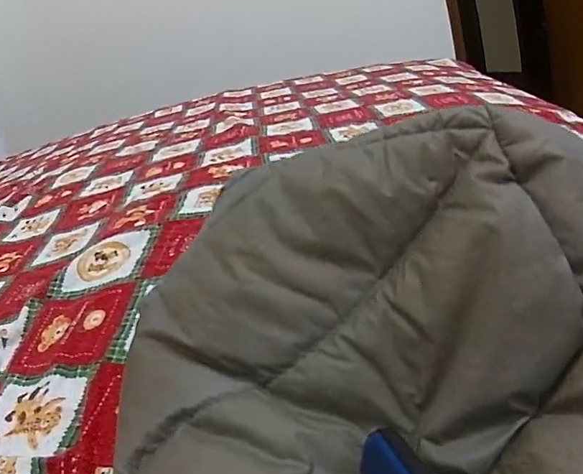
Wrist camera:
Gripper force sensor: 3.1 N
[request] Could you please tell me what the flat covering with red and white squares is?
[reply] A patterned cloth
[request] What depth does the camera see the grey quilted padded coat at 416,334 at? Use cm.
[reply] 12.4 cm
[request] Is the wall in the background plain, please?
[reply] Yes, the wall is plain.
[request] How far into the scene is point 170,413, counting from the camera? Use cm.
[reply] 12.4 cm
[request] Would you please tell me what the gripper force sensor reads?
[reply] The gripper force sensor reads 3.1 N.
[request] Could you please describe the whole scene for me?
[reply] A puffy, grey-brown quilted item lies on a surface covered with a red, white and green patchwork-patterned cloth. Behind it is a plain pale wall, with dark brown woodwork at the upper right. A small part of something blue shows at the bottom edge.
